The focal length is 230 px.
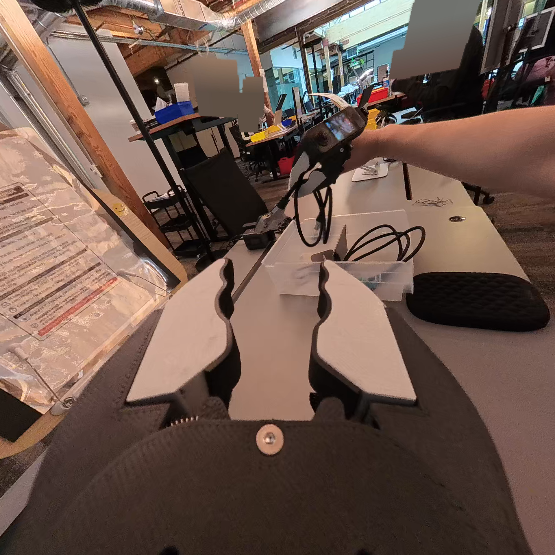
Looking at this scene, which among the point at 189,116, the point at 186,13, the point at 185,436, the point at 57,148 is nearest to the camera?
the point at 185,436

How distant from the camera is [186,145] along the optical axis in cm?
286.8

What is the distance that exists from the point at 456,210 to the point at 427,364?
0.77 metres

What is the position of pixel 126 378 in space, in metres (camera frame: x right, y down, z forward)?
(-0.043, 0.029, 0.066)

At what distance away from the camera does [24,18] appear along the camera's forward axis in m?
1.90

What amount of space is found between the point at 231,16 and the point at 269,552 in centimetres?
702.5

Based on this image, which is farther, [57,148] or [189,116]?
[57,148]

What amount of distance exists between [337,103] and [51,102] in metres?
2.60

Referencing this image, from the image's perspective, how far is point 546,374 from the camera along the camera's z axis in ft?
0.97

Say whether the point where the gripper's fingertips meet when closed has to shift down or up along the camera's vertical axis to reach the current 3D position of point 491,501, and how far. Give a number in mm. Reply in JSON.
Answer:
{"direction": "down", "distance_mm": 52}

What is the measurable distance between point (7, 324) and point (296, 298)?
0.45 meters

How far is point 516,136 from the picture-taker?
272mm

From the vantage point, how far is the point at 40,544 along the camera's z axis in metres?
0.04

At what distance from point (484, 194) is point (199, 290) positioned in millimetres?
2550

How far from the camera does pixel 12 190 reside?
307mm

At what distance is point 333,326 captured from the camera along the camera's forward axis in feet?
0.27

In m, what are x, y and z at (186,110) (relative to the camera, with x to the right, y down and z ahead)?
(-0.803, -1.476, 2.056)

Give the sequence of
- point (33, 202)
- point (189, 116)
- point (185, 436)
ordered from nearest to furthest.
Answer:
point (185, 436) < point (33, 202) < point (189, 116)

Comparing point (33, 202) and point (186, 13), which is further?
point (186, 13)

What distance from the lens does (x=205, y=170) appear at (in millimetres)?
1039

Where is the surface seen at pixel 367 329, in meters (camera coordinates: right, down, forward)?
(0.031, 0.018, 0.082)

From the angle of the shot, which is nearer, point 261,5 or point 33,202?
point 33,202

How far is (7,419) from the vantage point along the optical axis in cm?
25.8

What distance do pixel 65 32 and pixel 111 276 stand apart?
5.42 meters

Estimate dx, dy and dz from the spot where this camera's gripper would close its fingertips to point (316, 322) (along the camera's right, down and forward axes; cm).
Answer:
(7.8, 10.0, 32.3)

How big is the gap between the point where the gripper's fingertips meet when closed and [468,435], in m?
0.11

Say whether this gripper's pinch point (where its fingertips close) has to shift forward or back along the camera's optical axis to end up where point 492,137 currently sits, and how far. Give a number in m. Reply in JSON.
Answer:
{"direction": "forward", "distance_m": 0.142}
